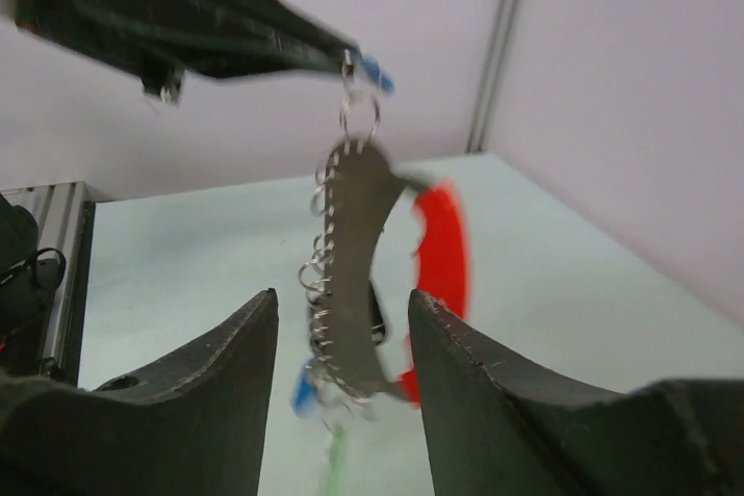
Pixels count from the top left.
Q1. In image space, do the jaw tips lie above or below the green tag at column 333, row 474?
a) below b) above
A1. b

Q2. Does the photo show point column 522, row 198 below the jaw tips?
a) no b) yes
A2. a

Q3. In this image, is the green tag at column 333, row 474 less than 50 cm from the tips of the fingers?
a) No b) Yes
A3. b

